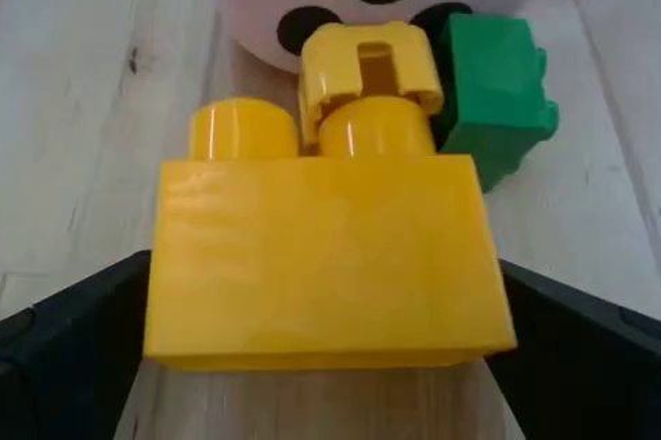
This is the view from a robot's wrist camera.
<question>If paper is unrolled rightward across the image from beyond both, which of the yellow block near 324,266 or the green block near 497,116 vanishes under it first?</question>
<answer>The yellow block.</answer>
<question>If I poke the right side of the yellow block near 324,266, as seen in the image, does it move closer to the green block near 497,116?</question>
<answer>No.</answer>
<question>Reading the image from its top edge downward, does the yellow block near 324,266 come before the green block near 497,116?</question>
<answer>No.</answer>
